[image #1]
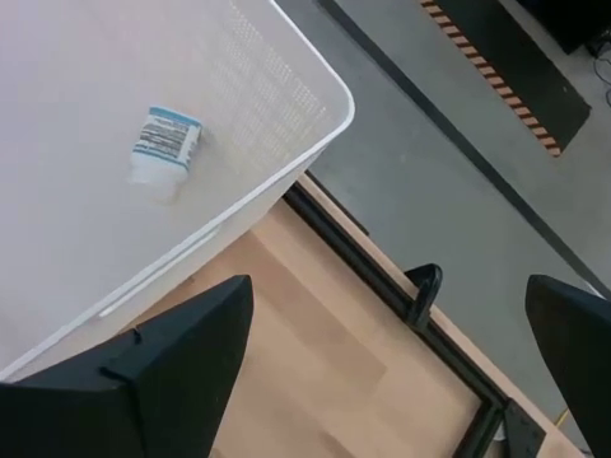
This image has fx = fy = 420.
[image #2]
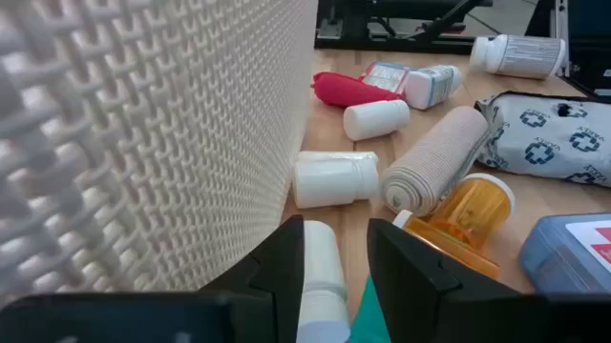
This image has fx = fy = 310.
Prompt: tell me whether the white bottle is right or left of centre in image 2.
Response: Right.

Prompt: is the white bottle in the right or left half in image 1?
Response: Left.

